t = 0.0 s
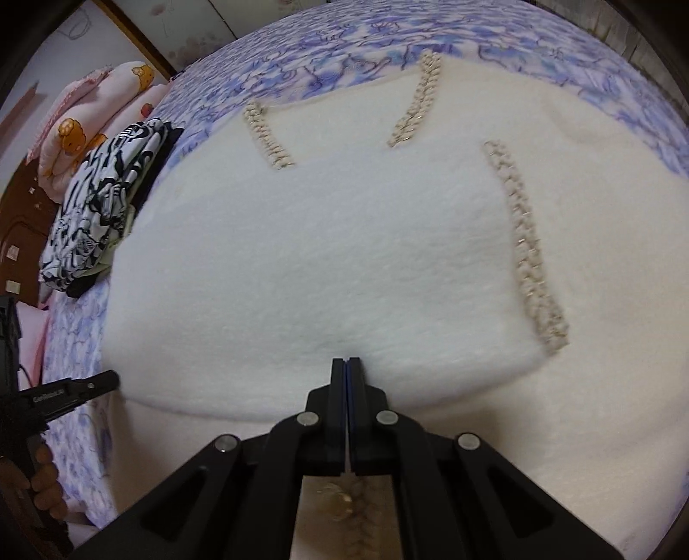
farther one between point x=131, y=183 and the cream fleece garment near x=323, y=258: point x=131, y=183
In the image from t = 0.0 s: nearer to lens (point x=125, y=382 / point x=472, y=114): point x=472, y=114
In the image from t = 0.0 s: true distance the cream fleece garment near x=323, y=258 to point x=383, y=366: 0.067 m
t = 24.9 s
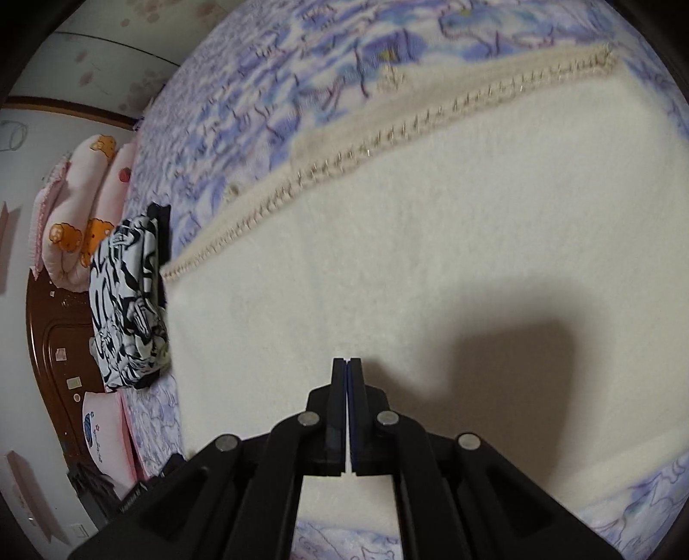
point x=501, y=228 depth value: 0.122 m
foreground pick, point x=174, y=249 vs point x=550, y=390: point x=550, y=390
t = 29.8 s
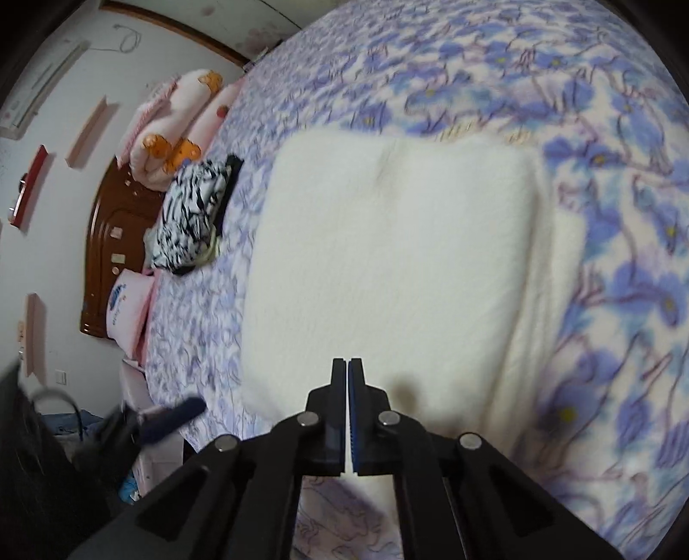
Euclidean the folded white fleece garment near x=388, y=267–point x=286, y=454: 0.152 m
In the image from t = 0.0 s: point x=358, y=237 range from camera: 0.142 m
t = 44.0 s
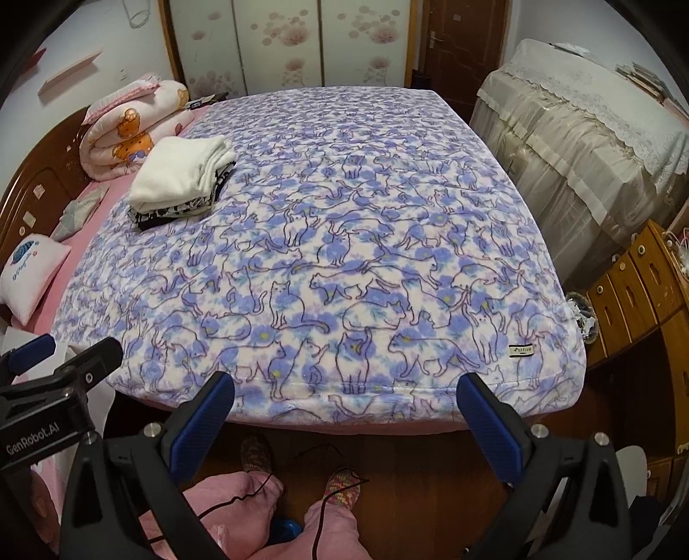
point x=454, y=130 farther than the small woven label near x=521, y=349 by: 0.452 m
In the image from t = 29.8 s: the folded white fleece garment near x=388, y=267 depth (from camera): 0.192 m
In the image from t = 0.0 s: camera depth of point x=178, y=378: 0.159 m
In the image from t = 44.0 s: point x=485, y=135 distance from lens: 1.484 m
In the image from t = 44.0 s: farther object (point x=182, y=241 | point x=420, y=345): point x=182, y=241
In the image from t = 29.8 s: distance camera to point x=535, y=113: 0.164 m
